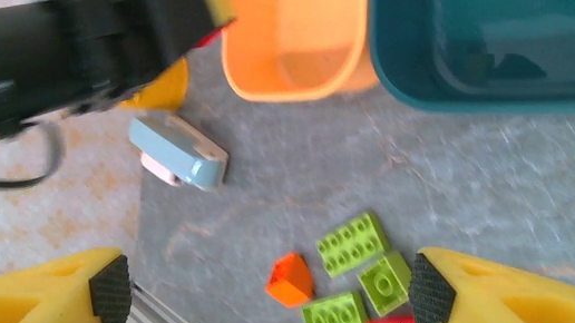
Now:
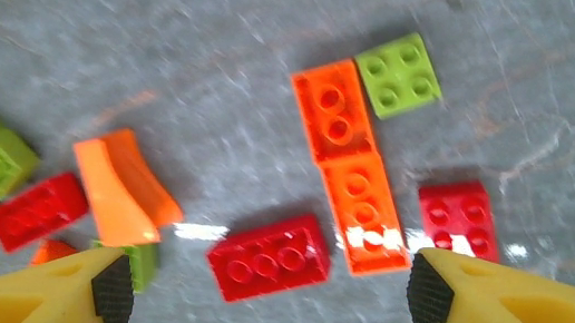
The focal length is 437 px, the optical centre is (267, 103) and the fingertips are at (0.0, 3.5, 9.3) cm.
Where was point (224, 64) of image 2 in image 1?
out of view
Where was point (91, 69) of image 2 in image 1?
[500, 223]
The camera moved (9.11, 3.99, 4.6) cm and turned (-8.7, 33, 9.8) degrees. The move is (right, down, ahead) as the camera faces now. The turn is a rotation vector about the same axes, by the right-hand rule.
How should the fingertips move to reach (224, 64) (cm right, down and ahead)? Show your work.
In image 1: out of view, so can't triangulate
Depth ≈ 25.0 cm
Right of the camera = (x - centre x) · depth / focal length = (224 - 267) · 25.0 / 437 = -2.5 cm
Down from the camera = (y - centre y) · depth / focal length = (64 - 103) · 25.0 / 437 = -2.2 cm
Offset = (right, down, depth) - fingertips = (-2.5, -2.2, 25.0) - (0.0, 3.5, 9.3) = (-2.5, -5.7, 15.7) cm
Would the fingertips close on that exact spot? no
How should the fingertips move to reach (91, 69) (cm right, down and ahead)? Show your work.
In image 1: (500, 223)
Lens distortion: small
Without the rotation = (500, 223) rotated by (8.7, -33, -9.8) degrees = (237, 127)
Shift in x = 237 - 91 = 146 px
Pixels from centre = 237 - 267 = -30 px
Depth = (focal length · move right - pixels from centre · move ahead) / shift = (437 · 9.11 - (-30) · 4.6) / 146 = (3981.07 - (-138)) / 146 = 4119.07 / 146 = 28.2 cm
Right of the camera = (x - centre x) · depth / focal length = (91 - 267) · 28.2 / 437 = -11.4 cm
Down from the camera = (y - centre y) · depth / focal length = (69 - 103) · 28.2 / 437 = -2.2 cm
Offset = (right, down, depth) - fingertips = (-11.4, -2.2, 28.2) - (0.0, 3.5, 9.3) = (-11.4, -5.7, 18.9) cm
Would the fingertips close on that exact spot? no
